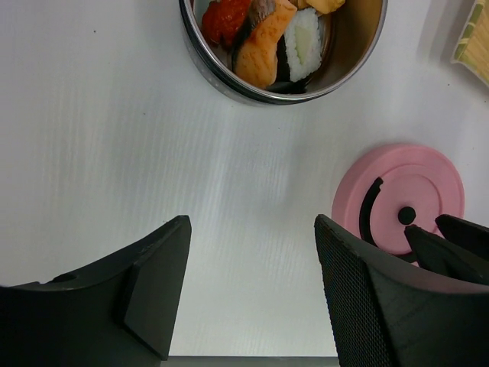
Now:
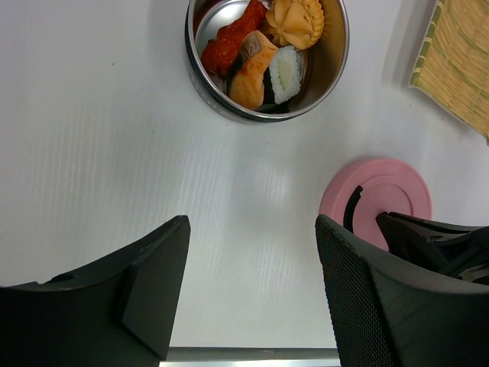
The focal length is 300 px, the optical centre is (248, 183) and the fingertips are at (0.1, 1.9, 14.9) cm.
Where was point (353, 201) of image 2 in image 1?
[371, 194]
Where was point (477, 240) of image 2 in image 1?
out of view
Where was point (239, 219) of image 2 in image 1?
[245, 215]
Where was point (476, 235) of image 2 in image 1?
out of view
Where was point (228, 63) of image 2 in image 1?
[234, 30]
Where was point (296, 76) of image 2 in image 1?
[317, 48]
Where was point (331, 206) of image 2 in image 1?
[346, 200]
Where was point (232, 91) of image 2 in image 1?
[238, 65]
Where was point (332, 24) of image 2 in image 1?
out of view
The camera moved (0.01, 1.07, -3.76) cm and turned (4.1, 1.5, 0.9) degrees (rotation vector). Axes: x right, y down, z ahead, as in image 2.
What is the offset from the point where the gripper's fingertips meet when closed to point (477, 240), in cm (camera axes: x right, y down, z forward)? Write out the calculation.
Same point in image 1: out of view, so can't triangulate
Depth ≈ 17.8 cm
Right of the camera ≈ 13.8 cm
Down from the camera ≈ 3.4 cm
Offset = (right, down, depth) − fingertips = (13.8, 3.4, 17.8) − (0.1, 1.9, 14.9) = (13.7, 1.5, 2.9) cm
Would the fingertips close on that exact spot? no
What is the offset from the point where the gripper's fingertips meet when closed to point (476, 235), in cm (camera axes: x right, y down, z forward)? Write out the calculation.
Same point in image 1: out of view, so can't triangulate
Depth ≈ 17.9 cm
Right of the camera ≈ 13.8 cm
Down from the camera ≈ 3.1 cm
Offset = (right, down, depth) − fingertips = (13.8, 3.1, 17.9) − (0.1, 1.9, 14.9) = (13.7, 1.2, 3.0) cm
Would the fingertips close on that exact spot? no
